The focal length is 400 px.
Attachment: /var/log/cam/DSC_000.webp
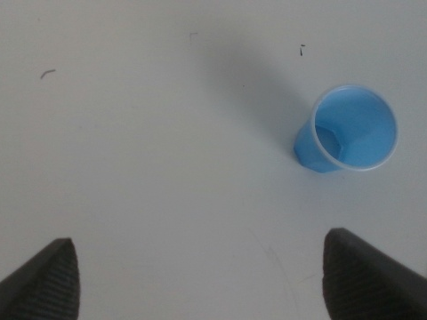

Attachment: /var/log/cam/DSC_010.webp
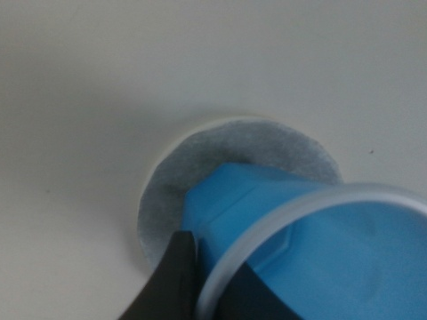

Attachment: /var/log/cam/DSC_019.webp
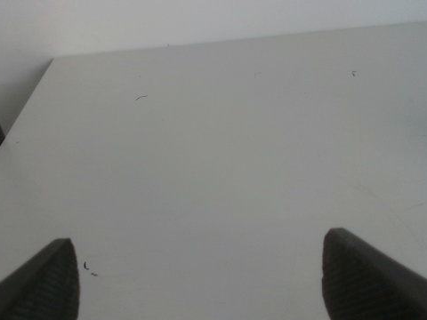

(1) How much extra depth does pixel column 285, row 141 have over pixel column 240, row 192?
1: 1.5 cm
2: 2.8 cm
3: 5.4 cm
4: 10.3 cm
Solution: 3
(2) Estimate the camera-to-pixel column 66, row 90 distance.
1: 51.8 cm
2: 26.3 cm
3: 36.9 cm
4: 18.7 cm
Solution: 1
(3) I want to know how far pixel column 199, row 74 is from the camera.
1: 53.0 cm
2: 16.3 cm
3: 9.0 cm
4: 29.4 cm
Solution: 1
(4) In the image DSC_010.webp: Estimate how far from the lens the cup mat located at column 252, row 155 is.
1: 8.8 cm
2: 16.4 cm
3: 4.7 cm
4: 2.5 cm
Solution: 2
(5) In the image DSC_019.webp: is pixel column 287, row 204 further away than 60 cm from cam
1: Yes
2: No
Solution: 2
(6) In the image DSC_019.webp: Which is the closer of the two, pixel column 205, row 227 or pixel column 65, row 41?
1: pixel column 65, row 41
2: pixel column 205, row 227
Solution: 2
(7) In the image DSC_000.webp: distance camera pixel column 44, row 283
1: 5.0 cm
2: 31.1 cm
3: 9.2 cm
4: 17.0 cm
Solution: 3
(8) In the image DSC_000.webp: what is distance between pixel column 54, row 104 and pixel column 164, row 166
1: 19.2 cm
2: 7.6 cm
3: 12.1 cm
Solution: 3
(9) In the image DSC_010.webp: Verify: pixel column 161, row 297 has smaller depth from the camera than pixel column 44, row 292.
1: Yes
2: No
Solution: 1
